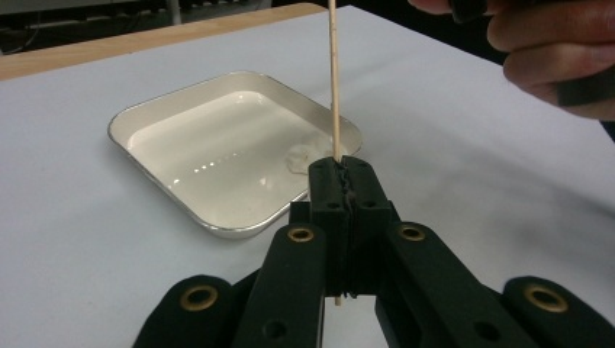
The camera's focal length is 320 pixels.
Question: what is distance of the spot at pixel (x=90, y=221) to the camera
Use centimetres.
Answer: 18.8 centimetres

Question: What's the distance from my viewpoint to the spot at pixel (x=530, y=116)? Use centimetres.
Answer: 35.5 centimetres

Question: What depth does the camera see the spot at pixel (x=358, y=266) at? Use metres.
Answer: 0.080 metres

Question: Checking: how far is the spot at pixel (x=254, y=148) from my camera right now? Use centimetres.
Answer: 25.3 centimetres

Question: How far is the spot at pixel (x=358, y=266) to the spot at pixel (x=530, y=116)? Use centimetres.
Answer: 37.6 centimetres

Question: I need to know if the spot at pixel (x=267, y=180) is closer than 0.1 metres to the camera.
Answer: no

